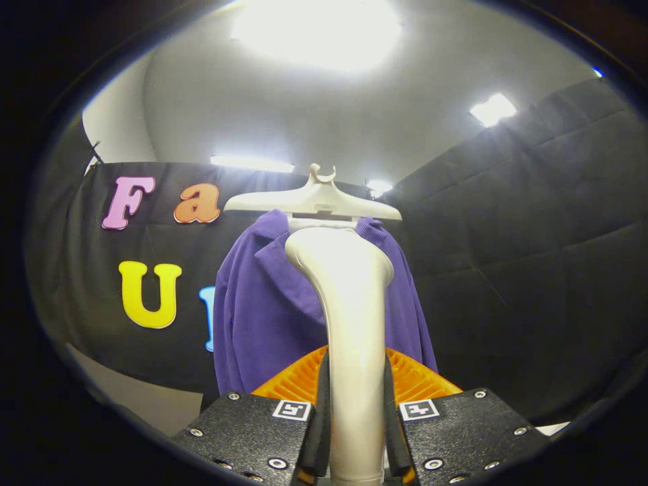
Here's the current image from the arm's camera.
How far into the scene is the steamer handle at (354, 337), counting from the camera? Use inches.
4.3 in
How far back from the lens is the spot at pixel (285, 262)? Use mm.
324 mm
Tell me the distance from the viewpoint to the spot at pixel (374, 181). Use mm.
3495 mm
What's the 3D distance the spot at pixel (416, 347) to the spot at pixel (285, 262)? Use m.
0.292 m
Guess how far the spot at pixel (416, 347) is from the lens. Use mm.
337 mm
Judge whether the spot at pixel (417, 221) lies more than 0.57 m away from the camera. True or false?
true
